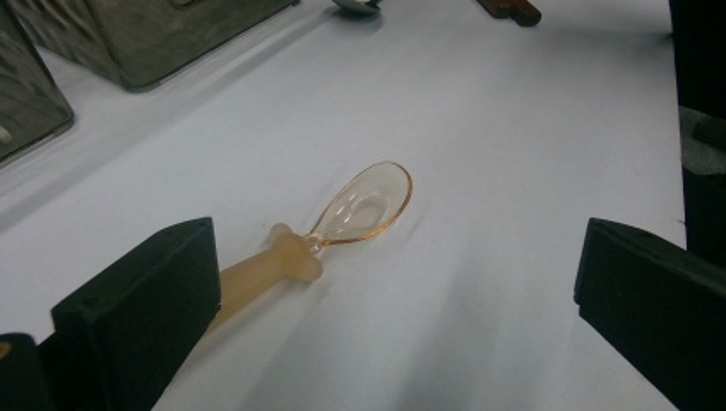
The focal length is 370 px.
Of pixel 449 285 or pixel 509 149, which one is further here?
pixel 509 149

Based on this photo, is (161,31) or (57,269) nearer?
(57,269)

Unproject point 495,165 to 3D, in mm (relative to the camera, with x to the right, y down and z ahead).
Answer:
(68, -21, 192)

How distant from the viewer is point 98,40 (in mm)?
174

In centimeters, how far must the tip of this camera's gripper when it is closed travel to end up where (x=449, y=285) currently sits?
4.7

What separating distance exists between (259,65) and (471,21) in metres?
0.173

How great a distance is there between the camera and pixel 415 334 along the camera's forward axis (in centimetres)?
13.2

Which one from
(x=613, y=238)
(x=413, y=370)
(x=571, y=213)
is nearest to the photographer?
(x=613, y=238)

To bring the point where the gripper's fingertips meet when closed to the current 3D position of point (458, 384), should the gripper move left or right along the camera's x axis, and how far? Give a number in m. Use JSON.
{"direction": "right", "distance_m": 0.022}

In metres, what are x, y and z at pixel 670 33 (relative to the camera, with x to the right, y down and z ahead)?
(0.262, -0.147, 0.314)

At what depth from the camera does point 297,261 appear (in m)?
0.136

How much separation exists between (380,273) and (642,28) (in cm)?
33.8

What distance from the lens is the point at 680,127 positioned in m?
0.232

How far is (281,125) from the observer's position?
0.192 meters

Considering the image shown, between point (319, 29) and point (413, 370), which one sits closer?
point (413, 370)

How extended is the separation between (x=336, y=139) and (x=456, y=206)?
0.068 m

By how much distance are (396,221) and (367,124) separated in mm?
64

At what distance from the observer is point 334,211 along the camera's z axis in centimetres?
16.2

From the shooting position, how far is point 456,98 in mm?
224

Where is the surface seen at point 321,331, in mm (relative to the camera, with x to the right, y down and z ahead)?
(-15, 44, 129)

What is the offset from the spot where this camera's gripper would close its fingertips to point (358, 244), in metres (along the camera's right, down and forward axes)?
(-0.011, 0.008, 0.040)

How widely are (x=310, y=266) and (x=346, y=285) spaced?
0.052 ft

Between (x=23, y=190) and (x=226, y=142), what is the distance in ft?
0.270

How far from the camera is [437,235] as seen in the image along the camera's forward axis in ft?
0.526

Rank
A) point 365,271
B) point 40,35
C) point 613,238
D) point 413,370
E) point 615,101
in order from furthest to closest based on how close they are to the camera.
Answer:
point 615,101 → point 40,35 → point 365,271 → point 413,370 → point 613,238

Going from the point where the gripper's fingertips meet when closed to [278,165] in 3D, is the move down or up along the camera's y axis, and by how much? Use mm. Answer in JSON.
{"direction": "up", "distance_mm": 26}

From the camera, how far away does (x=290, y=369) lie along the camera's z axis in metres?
0.121
